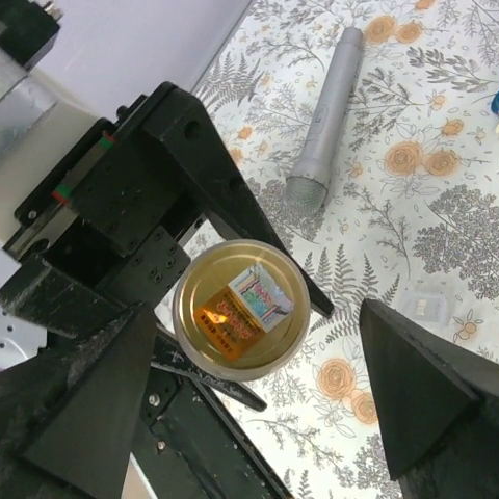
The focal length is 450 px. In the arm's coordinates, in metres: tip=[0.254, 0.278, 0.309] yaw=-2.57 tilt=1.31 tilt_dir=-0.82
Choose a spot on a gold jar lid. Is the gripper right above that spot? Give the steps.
Gold jar lid: pixel (240, 301)
Going straight down, the gripper lands at: (282, 319)
Offset right in the image ≈ -0.012 m
Offset up in the image ≈ 0.007 m
Image right, in the arm's axes = (cos(yaw), sin(yaw)) = (cos(-2.57), sin(-2.57)) = (-0.841, -0.541)
Image up, in the arm's axes = (-sin(yaw), cos(yaw)) = (0.541, -0.841)
Move = offset right × image right + offset up × image up = -0.012 × (-0.841, -0.541) + 0.007 × (0.541, -0.841) = (0.014, 0.001) m
New position = tip + move = (0.254, 0.278) + (0.014, 0.001) = (0.268, 0.279) m
Distance to move = √(0.014² + 0.001²) = 0.014 m
Lined up (within 0.02 m)? 0.014 < 0.02, so yes
